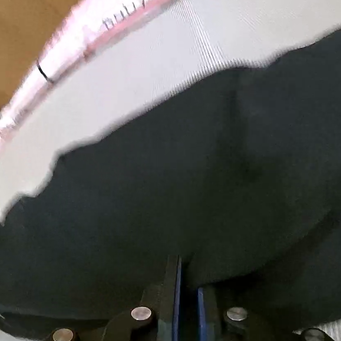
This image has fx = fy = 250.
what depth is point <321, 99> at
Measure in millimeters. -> Approximately 140 millimeters
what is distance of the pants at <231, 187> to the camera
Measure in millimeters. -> Approximately 158 millimeters
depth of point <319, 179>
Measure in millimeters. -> Approximately 121 millimeters
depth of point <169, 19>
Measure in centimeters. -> Approximately 35.7 centimeters
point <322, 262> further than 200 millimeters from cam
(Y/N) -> N
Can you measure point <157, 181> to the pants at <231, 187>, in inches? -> Approximately 2.4 inches
